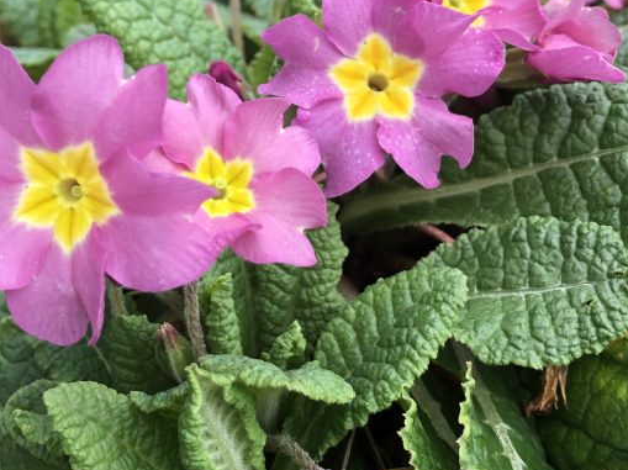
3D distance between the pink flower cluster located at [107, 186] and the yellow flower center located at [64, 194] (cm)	1
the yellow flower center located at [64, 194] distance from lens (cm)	26
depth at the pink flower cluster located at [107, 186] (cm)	25
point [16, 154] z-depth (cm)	26
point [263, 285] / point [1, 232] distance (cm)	5
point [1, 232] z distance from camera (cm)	26
